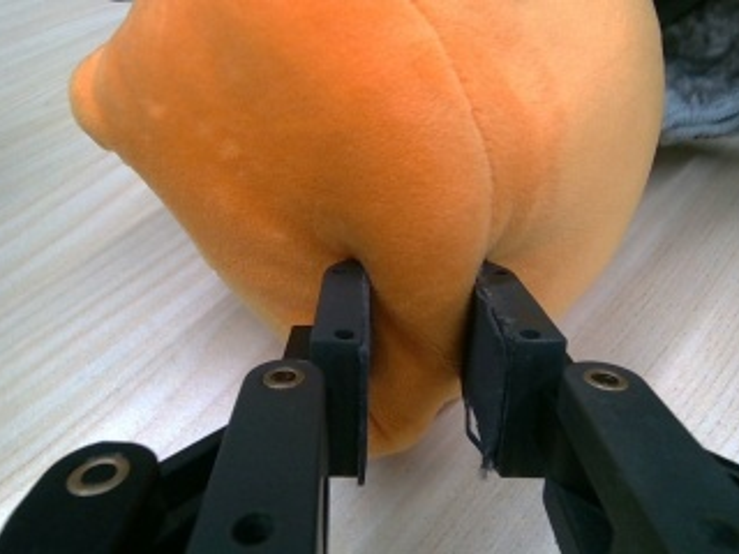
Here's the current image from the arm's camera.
camera-to-orange plush seen at (368, 174) distance (m): 0.079
point (345, 365) vs point (195, 273) closest: point (345, 365)
point (292, 220) vs point (693, 388) nearer camera: point (292, 220)
depth reading for point (144, 333) (m): 0.155
lens-to-point (144, 292) distance (m): 0.165
